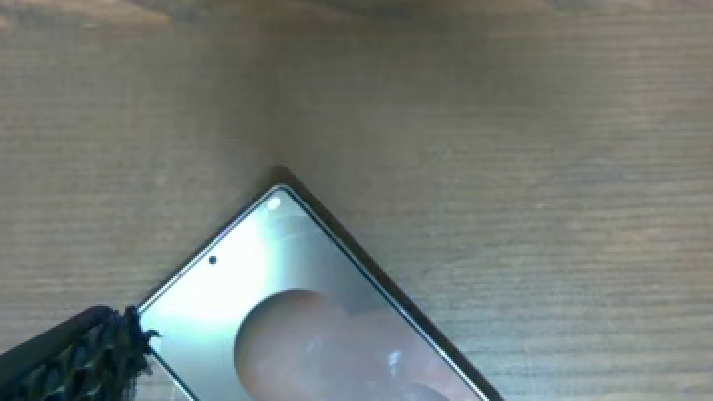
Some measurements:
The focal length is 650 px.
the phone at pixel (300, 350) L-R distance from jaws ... 5 cm to the left
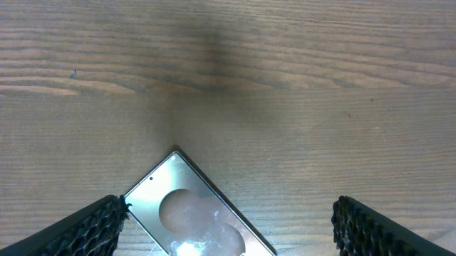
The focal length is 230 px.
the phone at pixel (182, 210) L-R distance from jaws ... 5 cm to the left
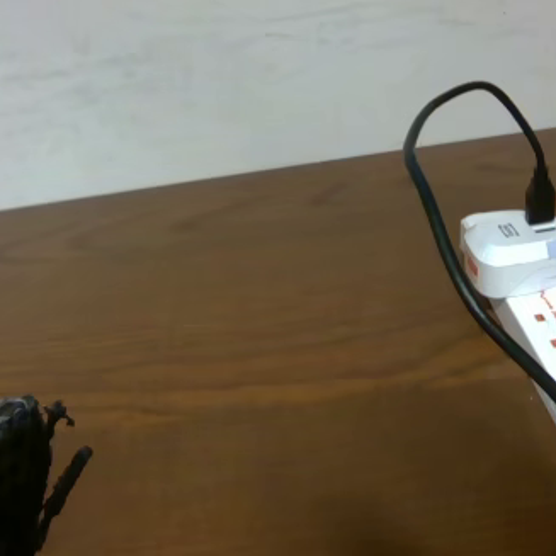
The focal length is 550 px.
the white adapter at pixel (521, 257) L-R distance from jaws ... 12 cm to the right
